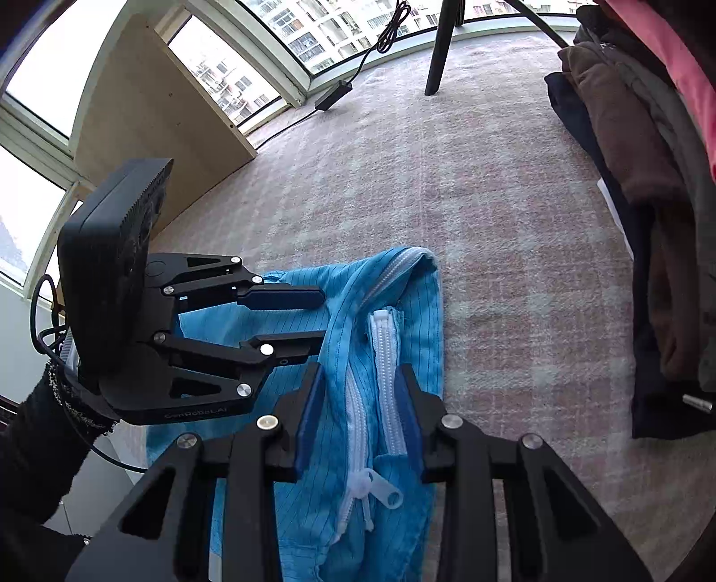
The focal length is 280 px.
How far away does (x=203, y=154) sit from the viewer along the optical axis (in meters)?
0.392

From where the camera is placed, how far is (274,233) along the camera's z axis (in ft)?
0.887

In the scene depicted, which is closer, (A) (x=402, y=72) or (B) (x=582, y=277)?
(B) (x=582, y=277)

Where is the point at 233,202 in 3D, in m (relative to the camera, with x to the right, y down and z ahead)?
(-0.192, -0.142, 0.369)

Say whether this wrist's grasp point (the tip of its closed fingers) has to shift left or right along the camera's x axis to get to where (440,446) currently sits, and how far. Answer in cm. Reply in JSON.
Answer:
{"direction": "right", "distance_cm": 2.3}

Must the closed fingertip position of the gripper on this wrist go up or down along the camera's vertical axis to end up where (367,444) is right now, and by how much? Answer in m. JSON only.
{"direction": "down", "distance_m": 0.032}

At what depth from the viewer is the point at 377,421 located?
4.79 inches

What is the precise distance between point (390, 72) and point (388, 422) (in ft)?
1.408

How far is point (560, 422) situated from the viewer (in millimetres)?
99

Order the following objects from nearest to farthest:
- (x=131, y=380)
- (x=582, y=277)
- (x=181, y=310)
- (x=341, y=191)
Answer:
(x=131, y=380)
(x=582, y=277)
(x=181, y=310)
(x=341, y=191)

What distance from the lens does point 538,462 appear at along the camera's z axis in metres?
0.055

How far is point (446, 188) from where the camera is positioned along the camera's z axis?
18.2cm

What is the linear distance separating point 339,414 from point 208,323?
0.516 ft

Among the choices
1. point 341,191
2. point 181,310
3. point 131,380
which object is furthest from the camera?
point 341,191

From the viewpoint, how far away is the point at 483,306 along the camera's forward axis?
0.464 ft

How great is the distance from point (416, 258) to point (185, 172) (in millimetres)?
526

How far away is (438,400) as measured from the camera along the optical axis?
0.302 ft

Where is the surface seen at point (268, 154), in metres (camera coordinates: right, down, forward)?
(-0.144, -0.222, 0.374)

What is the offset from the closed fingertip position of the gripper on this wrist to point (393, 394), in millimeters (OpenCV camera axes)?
(15, 10, -6)

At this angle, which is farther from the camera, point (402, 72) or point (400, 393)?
point (402, 72)

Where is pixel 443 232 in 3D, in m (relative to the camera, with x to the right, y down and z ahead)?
(0.055, -0.042, 0.172)

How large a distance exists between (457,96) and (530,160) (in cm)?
12.6

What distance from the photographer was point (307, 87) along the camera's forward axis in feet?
1.269

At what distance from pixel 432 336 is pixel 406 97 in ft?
0.913

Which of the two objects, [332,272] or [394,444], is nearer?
[394,444]

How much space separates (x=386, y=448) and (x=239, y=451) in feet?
0.244

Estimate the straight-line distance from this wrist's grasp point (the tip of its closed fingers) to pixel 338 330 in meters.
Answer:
0.025
